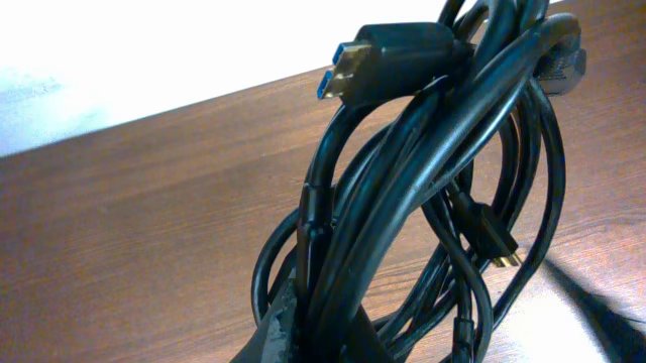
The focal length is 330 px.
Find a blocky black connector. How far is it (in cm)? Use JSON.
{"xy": [398, 54], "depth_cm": 7.0}
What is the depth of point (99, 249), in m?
0.541
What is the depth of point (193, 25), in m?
0.471
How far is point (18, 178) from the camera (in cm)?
59.7
